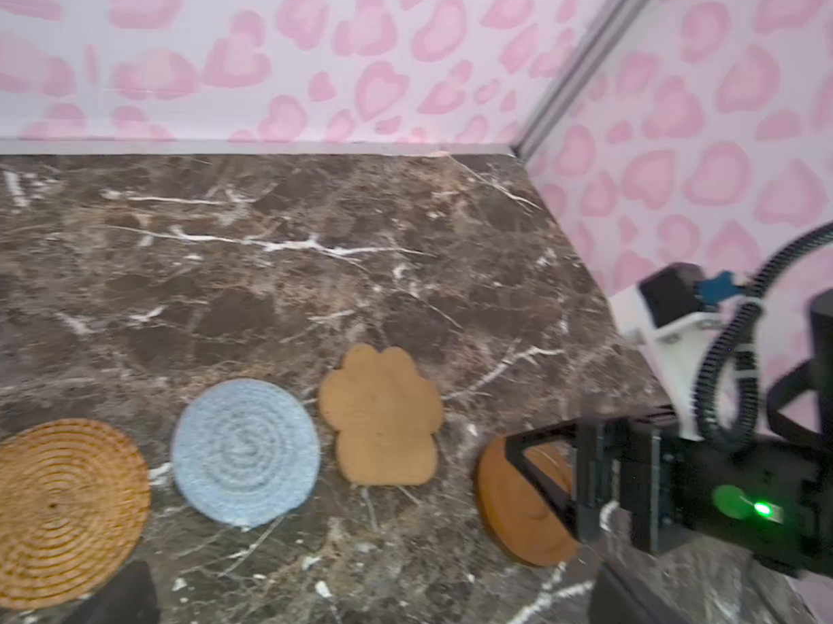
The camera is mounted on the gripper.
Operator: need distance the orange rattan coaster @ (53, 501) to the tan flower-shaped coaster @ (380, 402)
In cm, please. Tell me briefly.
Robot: Estimated: 24.1 centimeters.
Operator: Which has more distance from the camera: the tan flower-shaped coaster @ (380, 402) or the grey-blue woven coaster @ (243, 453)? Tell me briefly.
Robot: the tan flower-shaped coaster
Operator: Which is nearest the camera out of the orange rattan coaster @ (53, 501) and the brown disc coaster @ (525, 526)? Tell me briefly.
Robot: Should be the orange rattan coaster.
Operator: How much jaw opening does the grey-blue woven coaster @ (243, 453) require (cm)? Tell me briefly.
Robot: Looks like 10.5 centimeters.
